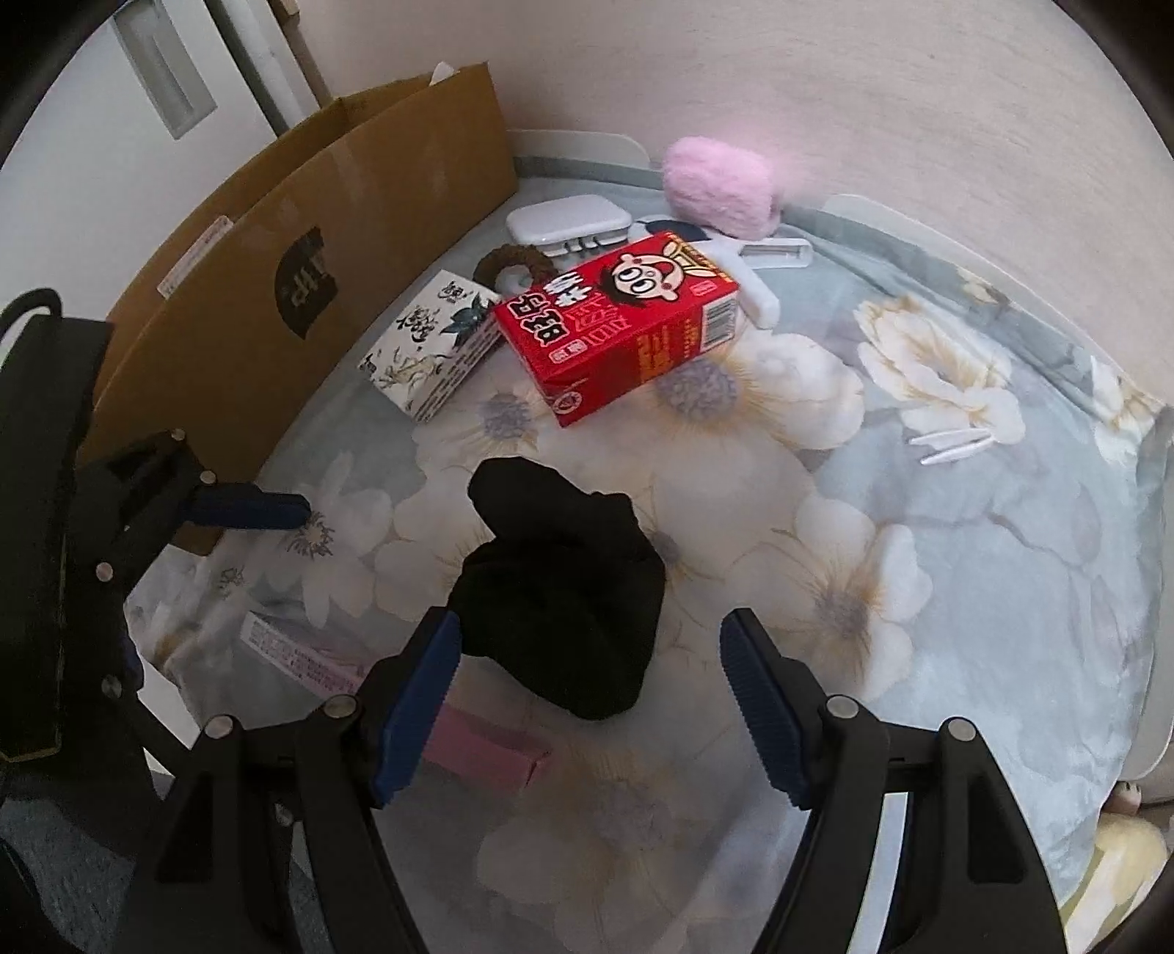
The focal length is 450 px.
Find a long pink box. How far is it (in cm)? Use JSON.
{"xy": [470, 742], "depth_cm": 12.7}
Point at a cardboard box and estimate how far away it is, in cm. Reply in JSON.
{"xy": [316, 242], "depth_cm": 16.5}
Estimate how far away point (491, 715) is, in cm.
13.2
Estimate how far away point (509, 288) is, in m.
0.190
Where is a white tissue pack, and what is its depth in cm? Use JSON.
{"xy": [434, 352], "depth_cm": 17.7}
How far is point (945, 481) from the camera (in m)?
0.132
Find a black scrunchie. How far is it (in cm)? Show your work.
Location: (566, 587)
Endpoints: (522, 686), (585, 492)
Span in pixels = √((585 - 522)² + (686 - 492)²) = 204 px
Real span ≈ 6.0 cm
Depth = focal length · real span / span in pixels = 450 · 6.0 / 204 = 13.2 cm
